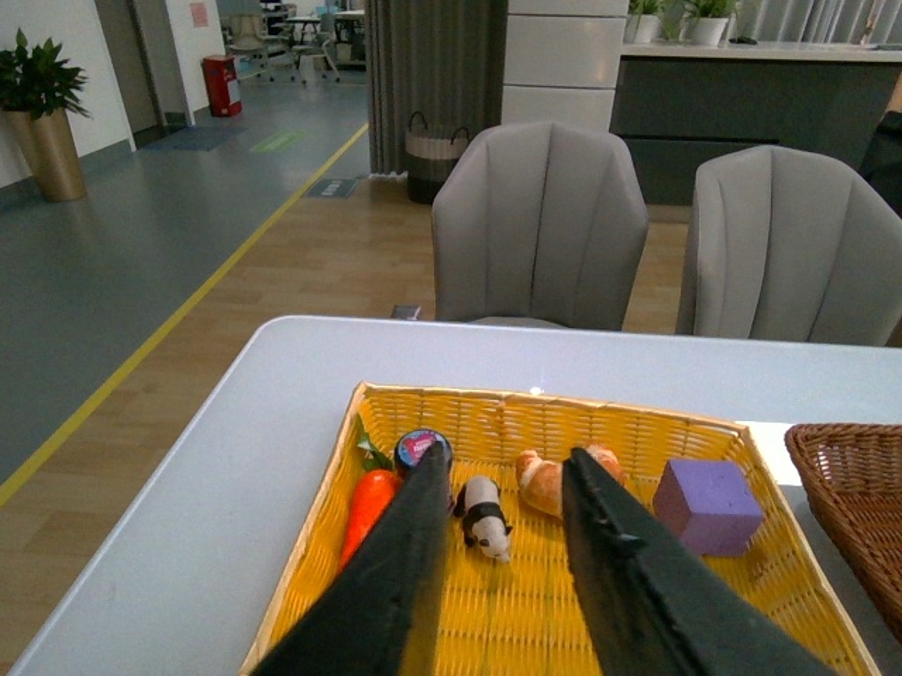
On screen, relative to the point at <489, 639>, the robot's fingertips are higher.
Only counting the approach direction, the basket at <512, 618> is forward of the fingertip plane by 183 millimetres.
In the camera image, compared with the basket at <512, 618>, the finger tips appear higher.
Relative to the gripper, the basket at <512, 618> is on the right.
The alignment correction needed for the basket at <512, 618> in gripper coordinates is 38 millimetres right and 318 millimetres down.
